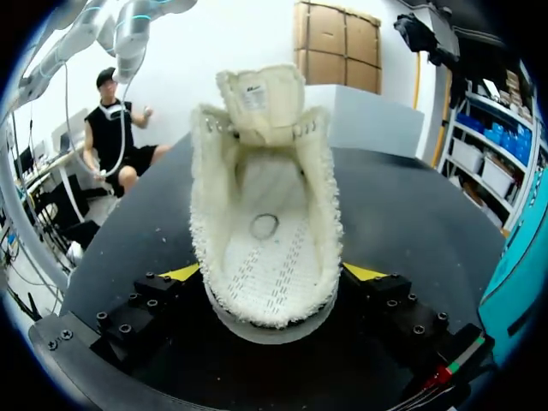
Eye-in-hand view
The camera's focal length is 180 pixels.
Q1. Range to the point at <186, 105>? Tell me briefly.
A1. 126.6 centimeters.

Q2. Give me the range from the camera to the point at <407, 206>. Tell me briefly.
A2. Looks like 19.2 centimeters.

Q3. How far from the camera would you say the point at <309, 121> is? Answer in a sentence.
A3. I'd estimate 12.9 centimeters.

